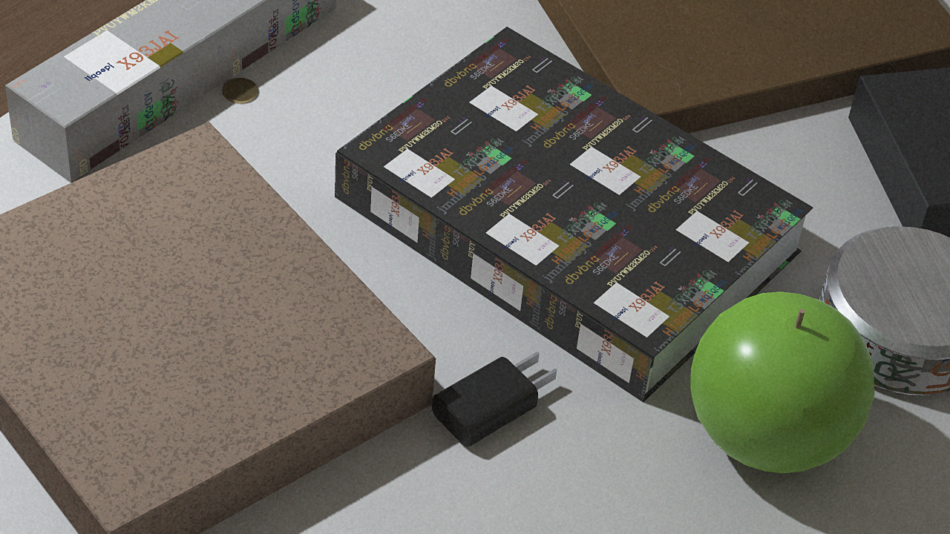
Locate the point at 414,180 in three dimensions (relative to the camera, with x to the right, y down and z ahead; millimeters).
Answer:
(-30, -42, 963)

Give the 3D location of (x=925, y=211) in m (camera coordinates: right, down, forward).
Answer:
(0.224, -0.028, 0.980)

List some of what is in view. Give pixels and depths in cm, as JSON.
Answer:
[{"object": "book", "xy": [571, 208], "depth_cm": 95.7}, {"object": "coin", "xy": [240, 90], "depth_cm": 104.3}]

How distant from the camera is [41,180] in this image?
99.0cm

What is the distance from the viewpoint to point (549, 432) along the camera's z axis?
2.959 feet

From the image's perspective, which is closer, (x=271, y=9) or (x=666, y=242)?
(x=666, y=242)

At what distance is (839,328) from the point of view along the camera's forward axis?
33.91 inches

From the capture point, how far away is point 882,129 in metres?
1.020

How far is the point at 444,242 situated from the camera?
0.954 metres

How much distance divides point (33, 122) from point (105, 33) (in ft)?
0.210

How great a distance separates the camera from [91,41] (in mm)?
1006

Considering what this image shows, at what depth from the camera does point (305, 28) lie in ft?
3.552

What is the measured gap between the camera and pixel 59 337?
87.6 centimetres

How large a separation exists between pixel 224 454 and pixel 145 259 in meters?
0.120

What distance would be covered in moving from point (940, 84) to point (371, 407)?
37.1 cm

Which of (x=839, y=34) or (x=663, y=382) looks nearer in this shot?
(x=663, y=382)

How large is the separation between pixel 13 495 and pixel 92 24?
121.9cm

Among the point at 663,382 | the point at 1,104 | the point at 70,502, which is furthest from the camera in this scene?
the point at 1,104
